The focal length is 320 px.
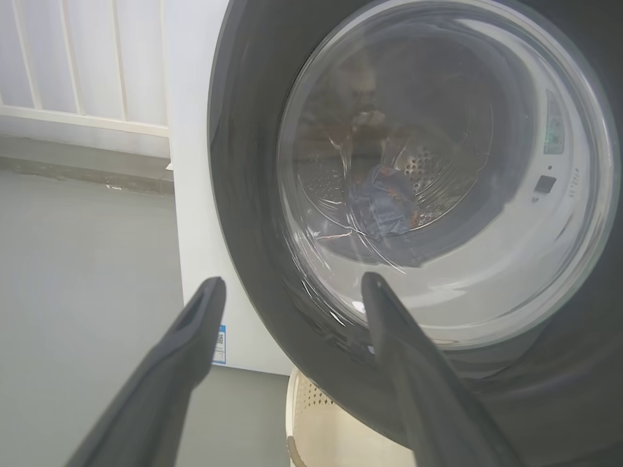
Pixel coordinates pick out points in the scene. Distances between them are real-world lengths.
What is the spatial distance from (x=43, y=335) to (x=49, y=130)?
82.2 cm

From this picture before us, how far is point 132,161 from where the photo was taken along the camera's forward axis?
1052mm

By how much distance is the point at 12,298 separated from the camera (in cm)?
63.0

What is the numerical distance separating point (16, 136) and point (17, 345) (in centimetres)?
89.9

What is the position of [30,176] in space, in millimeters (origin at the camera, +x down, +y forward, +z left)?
(-198, 1038, 971)

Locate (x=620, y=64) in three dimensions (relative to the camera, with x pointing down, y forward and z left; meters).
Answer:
(-0.178, 0.328, -0.324)

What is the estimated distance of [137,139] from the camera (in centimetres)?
106.0

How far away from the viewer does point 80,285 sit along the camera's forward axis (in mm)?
707

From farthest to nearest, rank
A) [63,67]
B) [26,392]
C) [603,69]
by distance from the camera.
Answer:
[63,67] > [26,392] > [603,69]

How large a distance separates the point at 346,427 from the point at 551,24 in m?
0.657

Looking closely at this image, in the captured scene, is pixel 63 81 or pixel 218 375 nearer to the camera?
pixel 218 375

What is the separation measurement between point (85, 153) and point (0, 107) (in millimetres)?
292

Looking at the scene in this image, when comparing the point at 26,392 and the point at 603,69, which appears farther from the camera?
the point at 26,392

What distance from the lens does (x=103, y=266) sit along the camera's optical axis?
0.772 meters

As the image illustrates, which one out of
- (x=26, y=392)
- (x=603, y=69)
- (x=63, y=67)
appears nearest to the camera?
(x=603, y=69)

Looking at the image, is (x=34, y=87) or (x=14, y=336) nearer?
(x=14, y=336)

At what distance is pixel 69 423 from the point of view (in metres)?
0.461

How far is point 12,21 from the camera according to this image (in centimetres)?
86.4

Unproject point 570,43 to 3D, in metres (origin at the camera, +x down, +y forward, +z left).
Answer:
(-0.204, 0.339, -0.277)

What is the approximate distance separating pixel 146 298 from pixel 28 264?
30.5cm

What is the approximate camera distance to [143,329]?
2.131 feet

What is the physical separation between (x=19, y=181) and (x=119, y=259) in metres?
0.565

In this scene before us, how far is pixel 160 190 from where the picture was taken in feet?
3.320
